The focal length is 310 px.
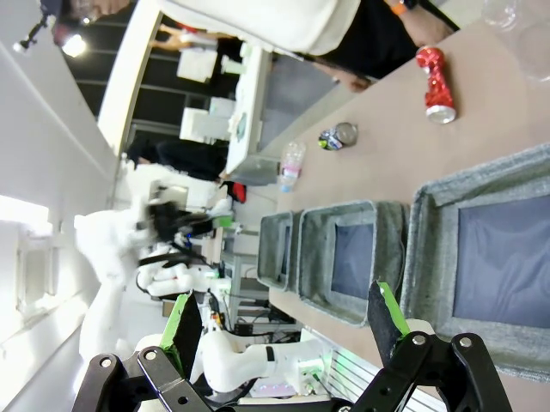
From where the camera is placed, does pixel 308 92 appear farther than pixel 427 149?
Yes

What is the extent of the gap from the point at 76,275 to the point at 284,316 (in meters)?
2.952

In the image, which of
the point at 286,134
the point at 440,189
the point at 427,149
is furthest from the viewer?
the point at 286,134

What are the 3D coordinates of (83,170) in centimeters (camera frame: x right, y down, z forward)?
(-256.4, -56.7, 369.0)

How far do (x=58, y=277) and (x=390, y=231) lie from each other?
3617mm

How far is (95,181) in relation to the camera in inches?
171.04

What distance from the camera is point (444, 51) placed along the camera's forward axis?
44.2 cm

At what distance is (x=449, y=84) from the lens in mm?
438

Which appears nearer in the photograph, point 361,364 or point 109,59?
point 361,364

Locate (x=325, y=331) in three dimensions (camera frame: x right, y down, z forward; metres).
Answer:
(0.129, 0.297, 0.734)

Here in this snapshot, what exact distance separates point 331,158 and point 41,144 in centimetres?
280.9

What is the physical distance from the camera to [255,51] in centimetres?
203.6

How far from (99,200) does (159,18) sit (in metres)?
4.016

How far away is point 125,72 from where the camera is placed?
534.7cm

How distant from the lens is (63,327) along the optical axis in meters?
2.932

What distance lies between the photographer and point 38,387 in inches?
80.17

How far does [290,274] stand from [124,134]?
5810mm

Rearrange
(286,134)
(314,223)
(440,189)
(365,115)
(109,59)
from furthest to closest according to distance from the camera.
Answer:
(109,59) > (286,134) > (314,223) > (365,115) > (440,189)

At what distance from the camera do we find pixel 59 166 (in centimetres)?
285.0

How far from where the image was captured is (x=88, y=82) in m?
5.110

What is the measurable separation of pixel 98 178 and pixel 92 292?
1.846 m

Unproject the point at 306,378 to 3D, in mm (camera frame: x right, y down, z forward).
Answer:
(109, 552, 936)

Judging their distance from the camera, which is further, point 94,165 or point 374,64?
point 94,165
